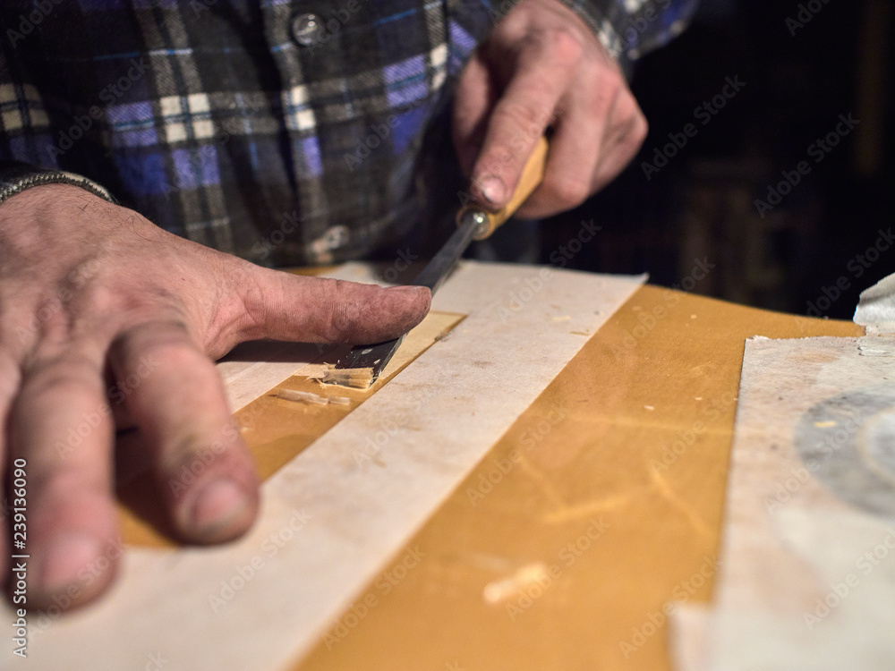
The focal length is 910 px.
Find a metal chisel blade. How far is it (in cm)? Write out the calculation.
Pixel: (424, 278)
Opposite edges: (342, 384), (476, 223)
Span in pixels = √((476 - 342)² + (384 - 223)²) = 209 px
Actual span ≈ 9.2 cm
Distance = focal length × actual span / span in pixels = 910 × 9.2 / 209 = 40.1 cm
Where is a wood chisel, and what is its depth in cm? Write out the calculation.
Pixel: (439, 270)
Opposite edges: (343, 385), (547, 145)
Span in pixels = √((547 - 343)² + (385 - 145)²) = 315 px
Actual span ≈ 14.2 cm
Distance = focal length × actual span / span in pixels = 910 × 14.2 / 315 = 41.0 cm
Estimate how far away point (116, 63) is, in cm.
42.2
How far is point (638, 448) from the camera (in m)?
0.30
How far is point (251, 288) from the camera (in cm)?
35.1
